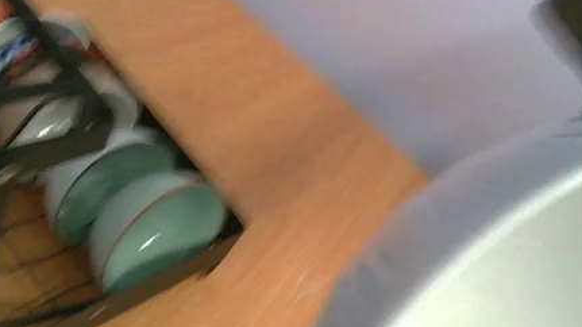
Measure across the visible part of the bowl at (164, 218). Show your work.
Physical size ≈ 10.7 cm
Edges: (91, 255), (215, 192)
Size in the image = √((215 - 91)² + (255 - 192)²) = 139 px
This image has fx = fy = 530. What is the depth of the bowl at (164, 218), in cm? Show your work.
Depth = focal length · physical size / size in the image = 530 · 10.7 / 139 = 40.8 cm
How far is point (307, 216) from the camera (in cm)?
63.7
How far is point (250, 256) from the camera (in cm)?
55.4
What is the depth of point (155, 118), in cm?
48.2
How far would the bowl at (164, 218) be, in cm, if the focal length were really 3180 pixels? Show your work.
Depth = focal length · physical size / size in the image = 3180 · 10.7 / 139 = 244.8 cm
